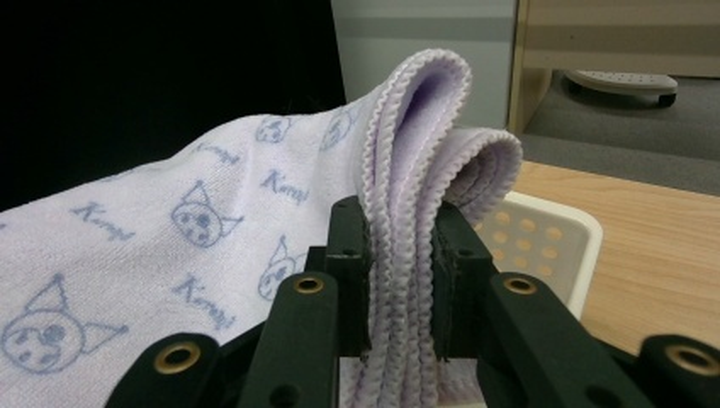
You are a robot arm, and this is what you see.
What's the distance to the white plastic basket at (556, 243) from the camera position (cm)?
22 cm

